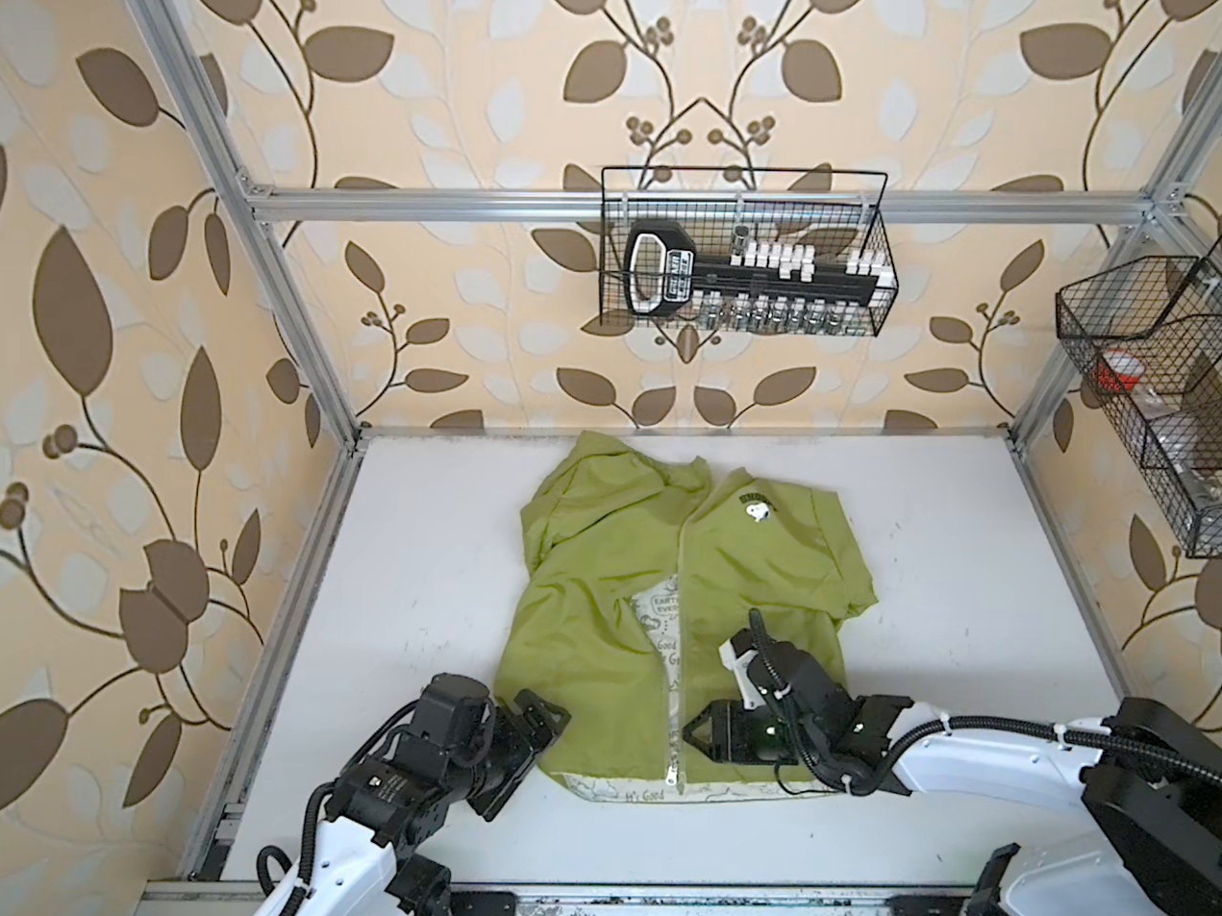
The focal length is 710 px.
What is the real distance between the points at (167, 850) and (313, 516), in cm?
52.1
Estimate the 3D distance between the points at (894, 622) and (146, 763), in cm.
93.6
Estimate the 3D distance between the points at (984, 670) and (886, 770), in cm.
42.1
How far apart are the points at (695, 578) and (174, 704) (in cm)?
66.2
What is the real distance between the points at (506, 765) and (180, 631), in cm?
44.6
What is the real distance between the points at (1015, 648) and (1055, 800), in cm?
51.9
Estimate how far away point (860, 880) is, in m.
0.791
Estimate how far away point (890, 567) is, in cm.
105.9
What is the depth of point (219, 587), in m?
0.918
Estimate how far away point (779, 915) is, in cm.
77.0
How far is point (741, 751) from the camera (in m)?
0.760
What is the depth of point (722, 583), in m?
0.998
